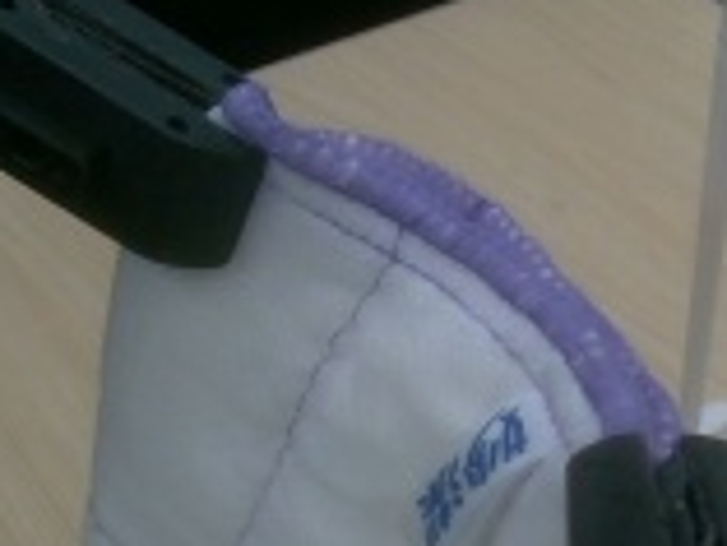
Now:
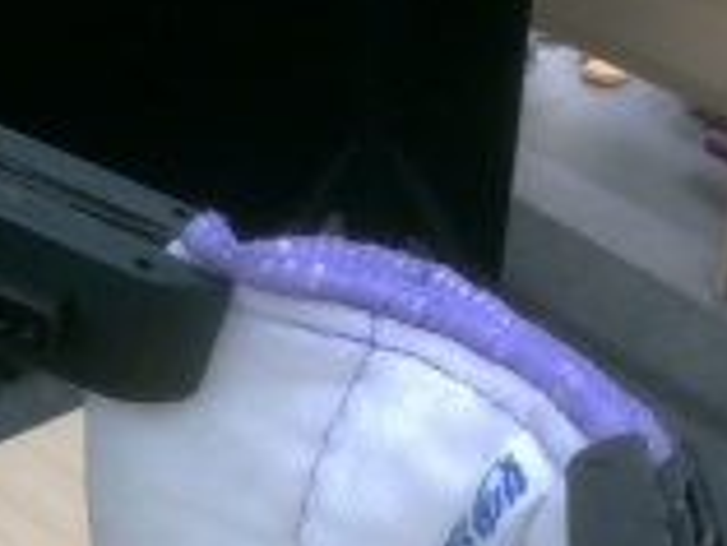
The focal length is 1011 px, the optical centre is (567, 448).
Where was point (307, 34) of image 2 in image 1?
out of view
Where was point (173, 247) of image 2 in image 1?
moved
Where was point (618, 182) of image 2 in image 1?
out of view
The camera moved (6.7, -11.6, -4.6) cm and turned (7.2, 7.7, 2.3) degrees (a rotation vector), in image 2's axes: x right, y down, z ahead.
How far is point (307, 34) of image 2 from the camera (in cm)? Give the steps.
In image 1: out of view, so can't triangulate
Estimated depth ≈ 140.6 cm
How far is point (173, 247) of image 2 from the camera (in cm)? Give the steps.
In image 1: it moved, so can't triangulate
Estimated depth ≈ 14.6 cm
